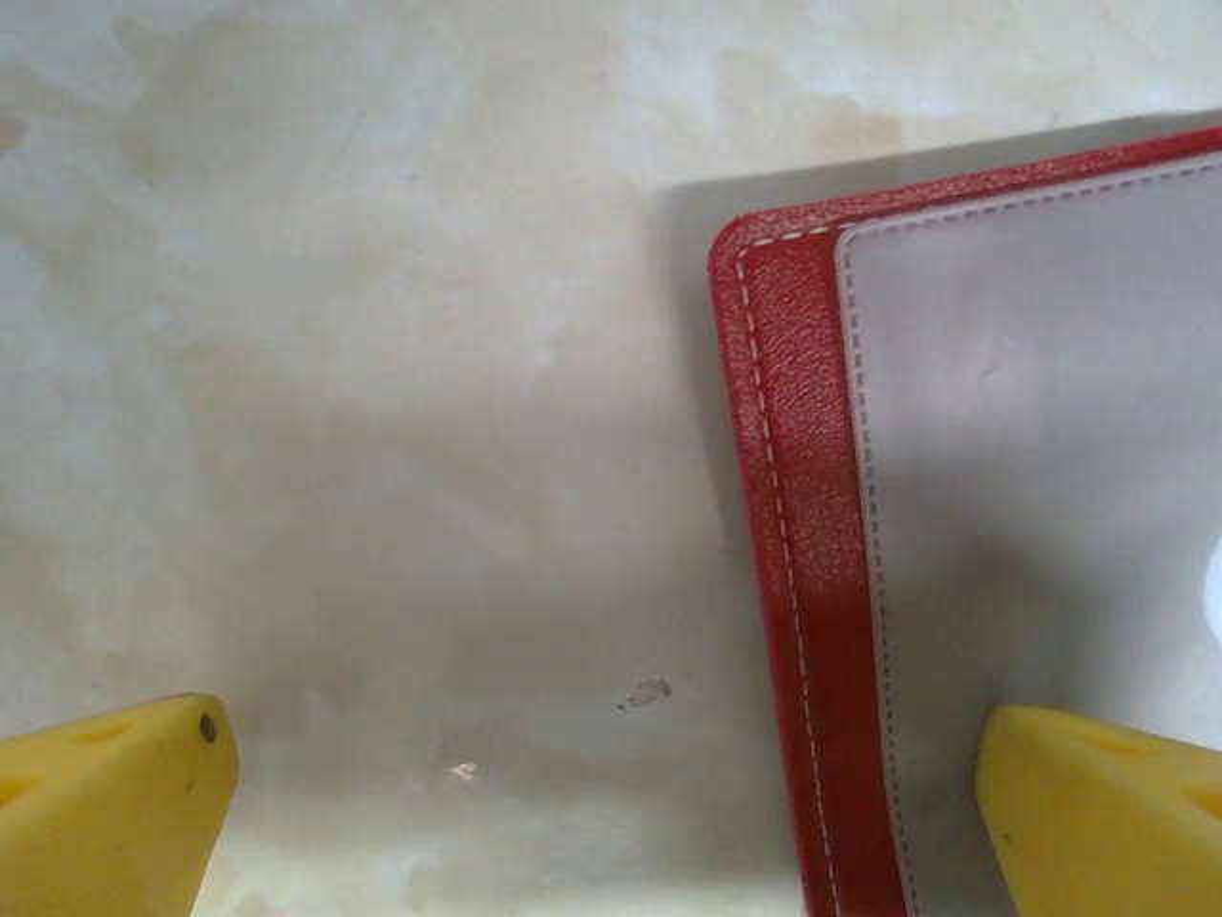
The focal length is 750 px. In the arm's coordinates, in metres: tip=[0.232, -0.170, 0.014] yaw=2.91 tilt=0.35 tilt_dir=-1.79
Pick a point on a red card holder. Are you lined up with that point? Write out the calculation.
Red card holder: at (787, 339)
Spot straight below the gripper: (604, 723)
Offset right in the image ≈ 0.020 m
Offset up in the image ≈ 0.050 m
Image right, in the arm's axes = (cos(yaw), sin(yaw)) = (cos(2.91), sin(2.91)) = (-0.973, 0.230)
Image up, in the arm's axes = (-sin(yaw), cos(yaw)) = (-0.230, -0.973)
Move = offset right × image right + offset up × image up = 0.020 × (-0.973, 0.230) + 0.050 × (-0.230, -0.973) = (-0.031, -0.044) m
Target = tip + move = (0.232, -0.170) + (-0.031, -0.044) = (0.201, -0.214) m
Distance to move = √((-0.031)² + (-0.044)²) = 0.054 m
Lined up (within 0.02 m)? 0.054 ≥ 0.02, so no
